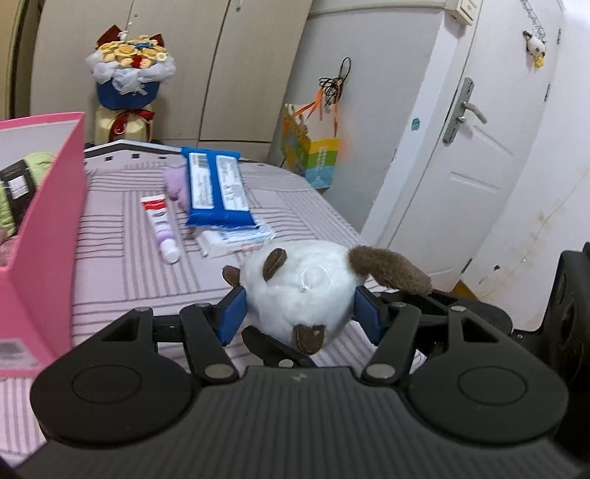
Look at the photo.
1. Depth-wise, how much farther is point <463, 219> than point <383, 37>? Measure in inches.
14.9 in
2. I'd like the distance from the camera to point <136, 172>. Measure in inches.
14.9 in
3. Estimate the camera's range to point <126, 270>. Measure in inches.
9.1 in
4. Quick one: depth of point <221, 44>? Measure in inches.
32.7 in
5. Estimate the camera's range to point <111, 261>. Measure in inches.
9.1 in
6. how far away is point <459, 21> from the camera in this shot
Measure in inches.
19.0 in
